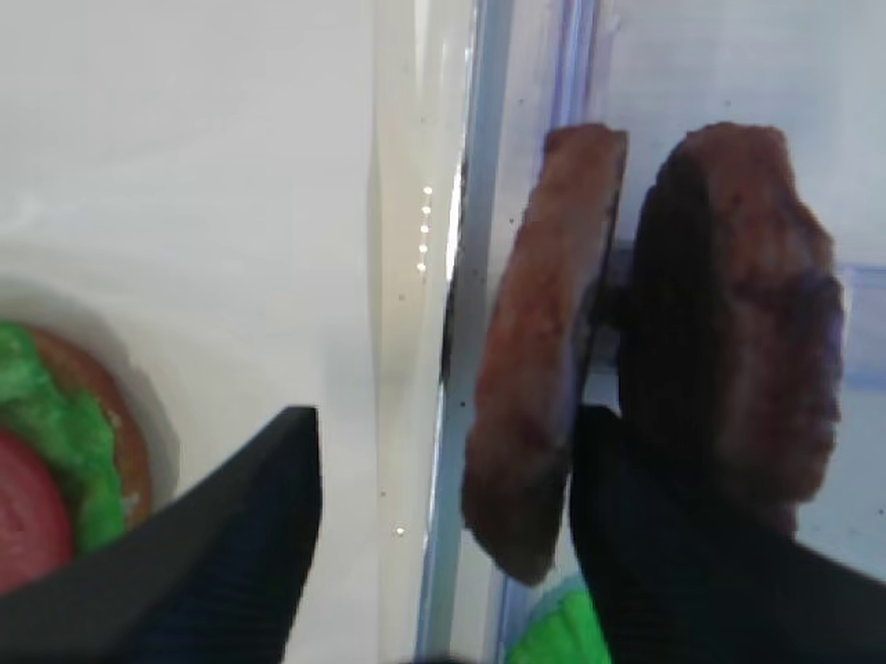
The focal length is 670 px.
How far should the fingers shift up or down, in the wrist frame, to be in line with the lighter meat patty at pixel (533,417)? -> 0.6 inches up.
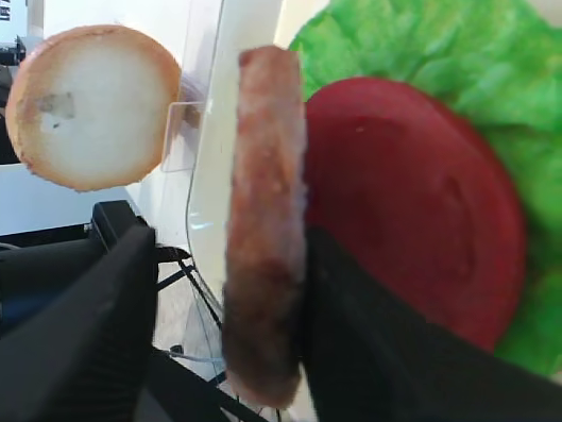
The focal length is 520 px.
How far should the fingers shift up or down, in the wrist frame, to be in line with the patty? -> 0.7 inches up.
